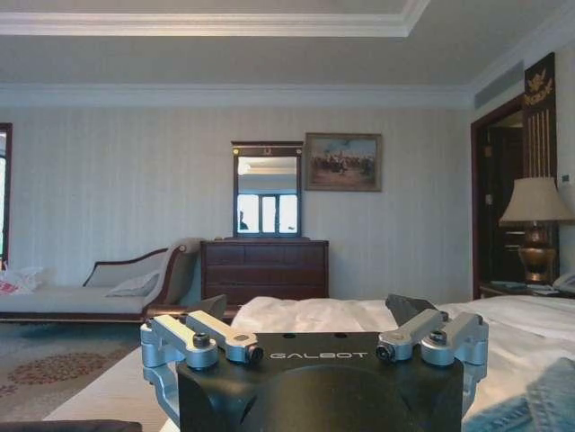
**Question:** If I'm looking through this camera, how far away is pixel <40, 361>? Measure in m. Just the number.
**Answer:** 2.60

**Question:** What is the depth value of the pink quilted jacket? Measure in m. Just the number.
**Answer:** not in view

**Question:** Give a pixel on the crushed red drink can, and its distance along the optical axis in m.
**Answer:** crushed red drink can not visible

